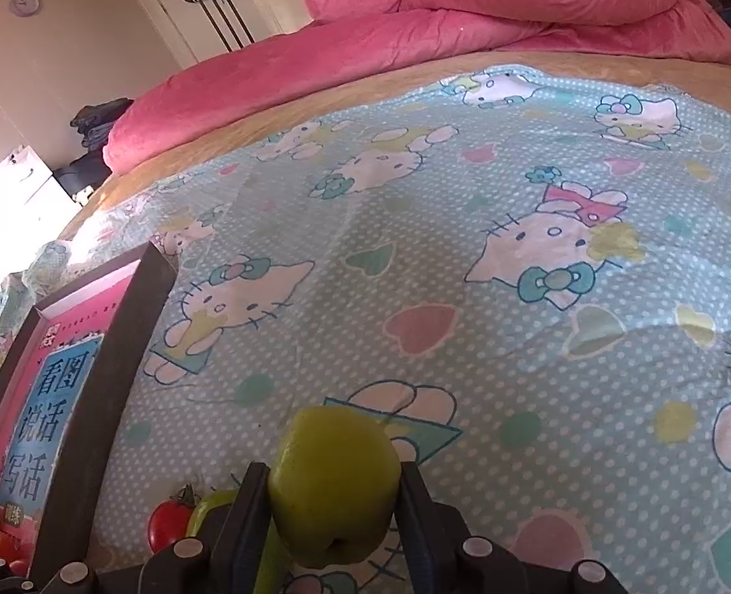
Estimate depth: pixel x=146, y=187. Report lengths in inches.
21.4 in
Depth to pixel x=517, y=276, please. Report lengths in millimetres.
190 mm
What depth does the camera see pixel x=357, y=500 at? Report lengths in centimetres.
9.1 cm
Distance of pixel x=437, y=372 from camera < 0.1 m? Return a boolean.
false
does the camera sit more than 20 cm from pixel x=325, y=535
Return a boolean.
false
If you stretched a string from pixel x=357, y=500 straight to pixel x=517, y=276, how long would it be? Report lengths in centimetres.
14.2 cm
